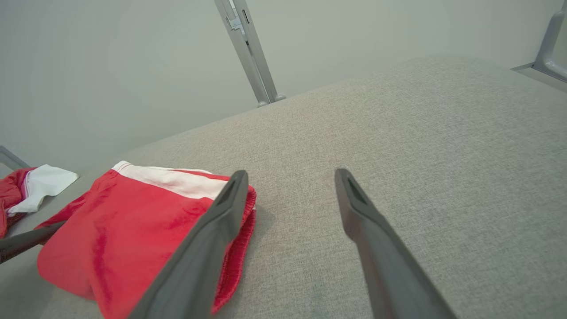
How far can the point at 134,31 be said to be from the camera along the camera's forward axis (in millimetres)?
555

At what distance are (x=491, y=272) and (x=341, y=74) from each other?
2.080 feet

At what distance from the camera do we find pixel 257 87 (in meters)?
0.676

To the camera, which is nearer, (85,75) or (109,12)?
(109,12)

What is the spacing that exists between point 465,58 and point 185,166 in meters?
0.450

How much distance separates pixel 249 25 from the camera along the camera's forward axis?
0.576 metres

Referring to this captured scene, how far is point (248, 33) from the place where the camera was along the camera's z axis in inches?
23.10

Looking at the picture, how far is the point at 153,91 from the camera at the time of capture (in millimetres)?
655

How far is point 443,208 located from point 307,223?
11.1 cm

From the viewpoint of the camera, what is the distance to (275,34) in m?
0.593

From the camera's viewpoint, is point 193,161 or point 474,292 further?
point 193,161

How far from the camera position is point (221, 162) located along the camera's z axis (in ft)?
0.968

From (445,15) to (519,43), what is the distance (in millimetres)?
285

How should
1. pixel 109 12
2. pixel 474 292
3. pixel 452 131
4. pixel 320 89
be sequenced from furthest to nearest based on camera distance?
1. pixel 109 12
2. pixel 320 89
3. pixel 452 131
4. pixel 474 292

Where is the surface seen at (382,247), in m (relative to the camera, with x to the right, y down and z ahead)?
(0.031, 0.027, 0.067)

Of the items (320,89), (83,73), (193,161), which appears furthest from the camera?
(83,73)

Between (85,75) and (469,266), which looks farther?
(85,75)

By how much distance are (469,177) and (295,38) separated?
560mm

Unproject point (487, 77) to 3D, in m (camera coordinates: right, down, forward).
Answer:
(0.269, -0.108, 0.277)

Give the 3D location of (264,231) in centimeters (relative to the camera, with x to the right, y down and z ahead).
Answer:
(-1.8, 6.7, 20.4)

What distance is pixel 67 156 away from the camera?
0.768 meters

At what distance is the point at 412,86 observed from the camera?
1.004 ft

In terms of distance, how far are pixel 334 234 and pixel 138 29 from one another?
0.690 metres
